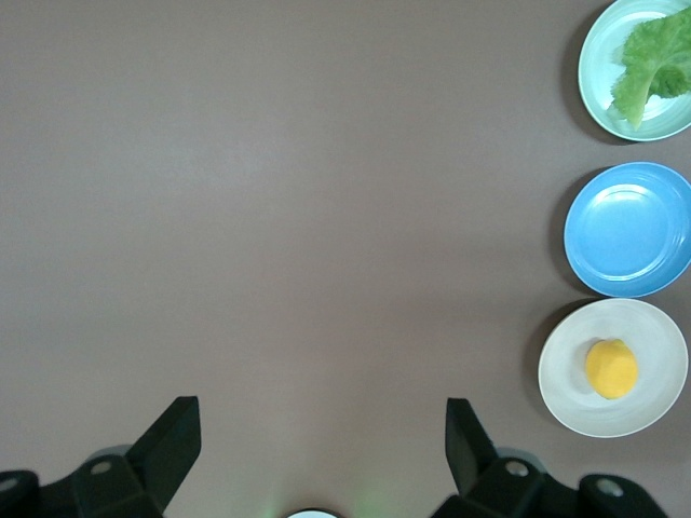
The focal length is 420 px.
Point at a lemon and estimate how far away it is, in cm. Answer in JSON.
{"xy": [611, 368], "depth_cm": 59.7}
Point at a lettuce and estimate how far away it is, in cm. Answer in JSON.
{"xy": [653, 59], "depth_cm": 56.6}
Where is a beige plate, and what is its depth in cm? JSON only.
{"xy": [567, 394], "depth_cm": 65.1}
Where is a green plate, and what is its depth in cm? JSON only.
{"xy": [597, 81], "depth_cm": 57.9}
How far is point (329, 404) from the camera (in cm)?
67.3
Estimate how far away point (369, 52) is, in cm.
58.5
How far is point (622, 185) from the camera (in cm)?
59.8
